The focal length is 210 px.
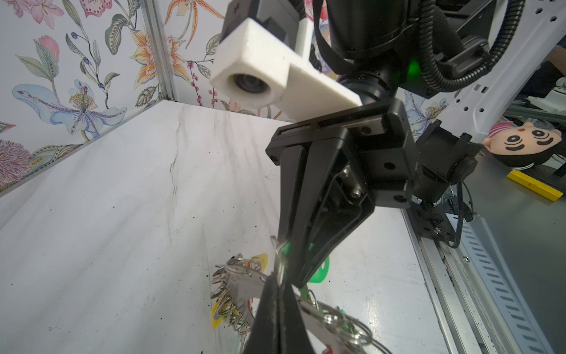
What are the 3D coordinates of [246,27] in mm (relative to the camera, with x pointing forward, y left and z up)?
(85, 16, 59)

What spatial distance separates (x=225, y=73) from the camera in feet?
0.305

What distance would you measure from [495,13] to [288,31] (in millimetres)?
217

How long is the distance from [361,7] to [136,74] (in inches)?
27.86

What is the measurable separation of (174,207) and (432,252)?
448 mm

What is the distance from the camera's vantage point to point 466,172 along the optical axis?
0.355m

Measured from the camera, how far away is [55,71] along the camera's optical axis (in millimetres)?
413

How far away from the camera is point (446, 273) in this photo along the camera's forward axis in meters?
0.333

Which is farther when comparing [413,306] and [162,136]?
[162,136]

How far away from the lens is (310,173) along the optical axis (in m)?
0.128

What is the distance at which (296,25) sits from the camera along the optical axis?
0.105 meters

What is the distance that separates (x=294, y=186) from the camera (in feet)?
0.440

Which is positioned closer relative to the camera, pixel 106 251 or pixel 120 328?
pixel 120 328

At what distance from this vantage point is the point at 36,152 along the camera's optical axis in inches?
16.19

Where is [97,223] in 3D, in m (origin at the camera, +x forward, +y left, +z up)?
(0.328, 0.299, -0.069)

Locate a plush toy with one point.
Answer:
(525, 144)

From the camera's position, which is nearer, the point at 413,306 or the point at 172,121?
the point at 413,306

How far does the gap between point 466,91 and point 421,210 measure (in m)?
0.204
